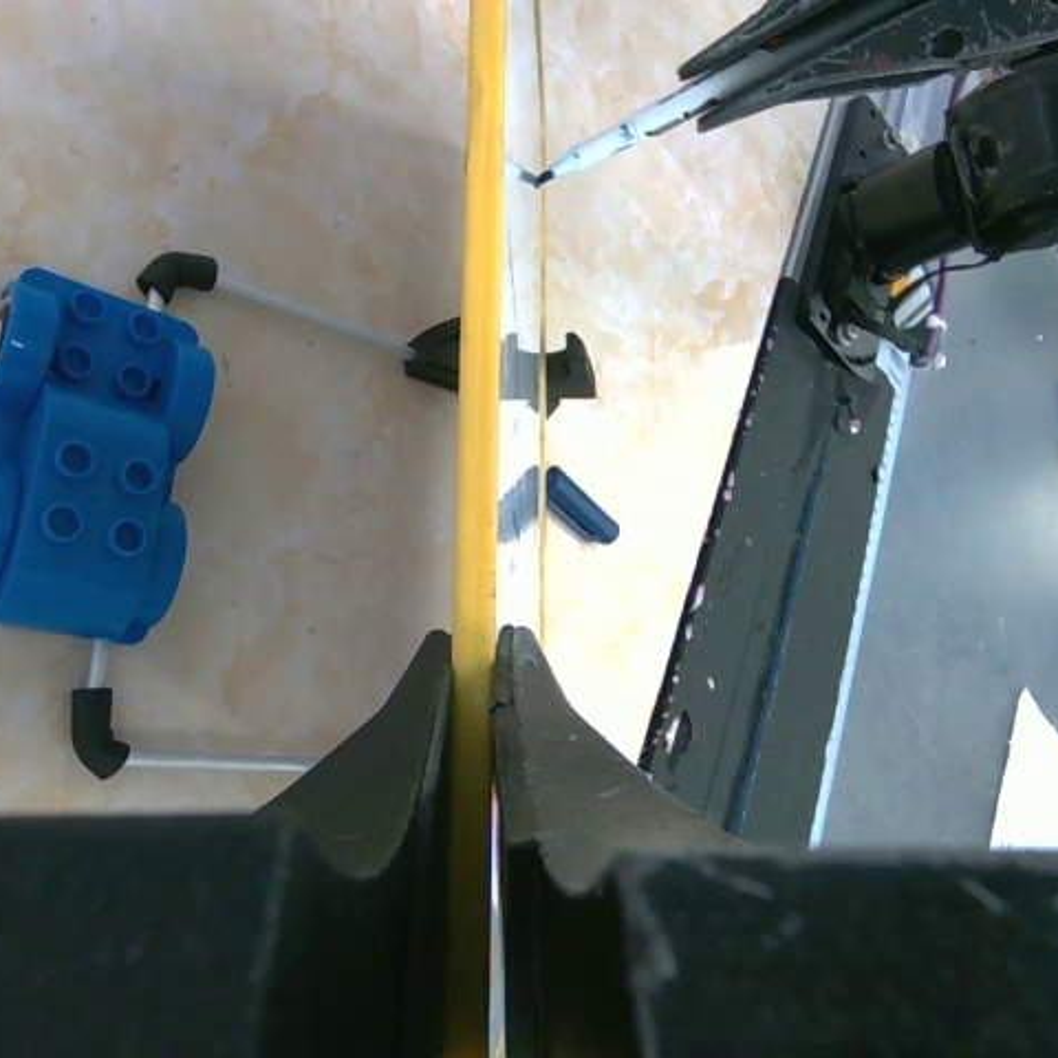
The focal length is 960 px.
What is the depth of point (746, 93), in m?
0.291
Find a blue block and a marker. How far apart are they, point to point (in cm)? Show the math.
Blue block: at (60, 560), depth ≈ 23.1 cm
Marker: at (724, 82), depth ≈ 29.4 cm
Gap in the image plane ≈ 23.1 cm
Depth gap = 29.4 - 23.1 = 6.3 cm
Total distance = √(gap in the image plane² + depth gap²) = √(23.1² + 6.3²) = 23.9 cm
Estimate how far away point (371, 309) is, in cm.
34.6
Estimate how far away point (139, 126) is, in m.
0.299
